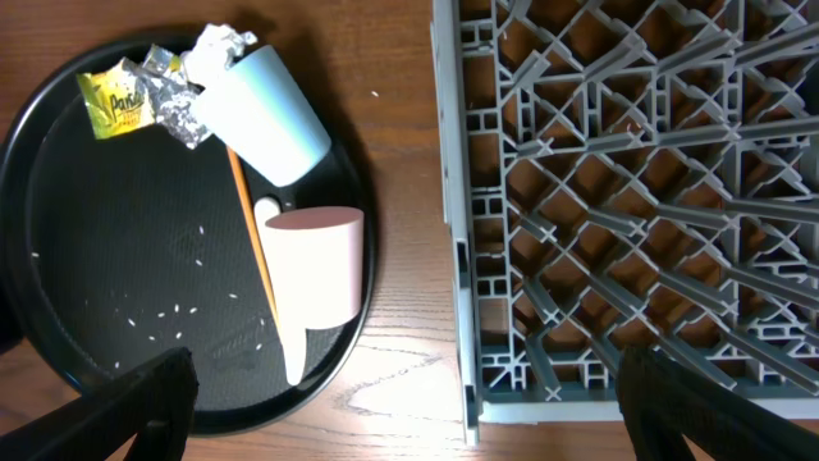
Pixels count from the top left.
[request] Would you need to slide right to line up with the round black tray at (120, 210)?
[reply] No.
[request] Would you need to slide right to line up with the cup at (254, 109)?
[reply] No.
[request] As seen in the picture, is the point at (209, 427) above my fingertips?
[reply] No.
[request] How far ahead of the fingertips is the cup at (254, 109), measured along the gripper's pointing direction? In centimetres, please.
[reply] ~22.2 cm.
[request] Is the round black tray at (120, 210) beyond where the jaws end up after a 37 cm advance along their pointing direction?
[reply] No.
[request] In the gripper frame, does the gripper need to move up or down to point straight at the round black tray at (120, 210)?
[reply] Down.
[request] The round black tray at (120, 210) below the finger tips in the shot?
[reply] No.
